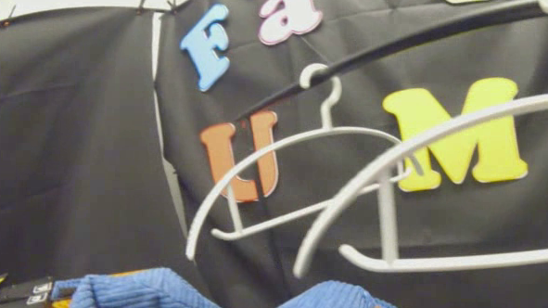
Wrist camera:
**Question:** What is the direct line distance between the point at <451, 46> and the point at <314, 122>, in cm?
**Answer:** 43.2

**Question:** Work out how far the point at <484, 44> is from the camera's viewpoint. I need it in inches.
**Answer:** 22.3

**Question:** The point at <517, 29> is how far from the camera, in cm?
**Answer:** 49.9

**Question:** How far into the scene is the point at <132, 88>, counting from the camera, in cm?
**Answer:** 100.0

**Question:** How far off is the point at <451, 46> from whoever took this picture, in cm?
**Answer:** 61.8

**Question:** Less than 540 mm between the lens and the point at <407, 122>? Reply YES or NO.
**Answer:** NO

